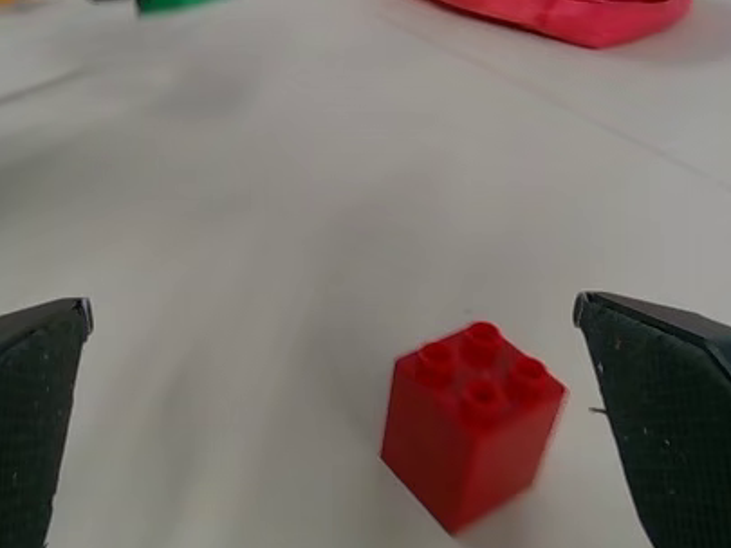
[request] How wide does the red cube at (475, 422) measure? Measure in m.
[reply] roughly 0.046 m
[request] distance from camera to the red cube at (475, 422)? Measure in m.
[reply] roughly 0.161 m
